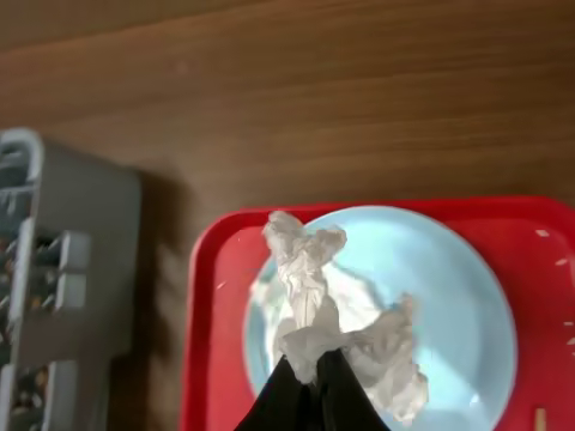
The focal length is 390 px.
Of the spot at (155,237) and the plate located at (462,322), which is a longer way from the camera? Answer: The spot at (155,237), it's more distant.
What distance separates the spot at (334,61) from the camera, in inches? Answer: The camera is 14 in from the spot at (334,61).
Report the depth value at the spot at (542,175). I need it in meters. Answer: Its depth is about 0.27 m.
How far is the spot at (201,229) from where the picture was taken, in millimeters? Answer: I'd estimate 350 mm.
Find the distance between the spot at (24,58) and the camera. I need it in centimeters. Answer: The spot at (24,58) sits about 46 cm away.
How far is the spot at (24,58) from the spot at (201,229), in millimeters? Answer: Roughly 316 mm in a straight line.
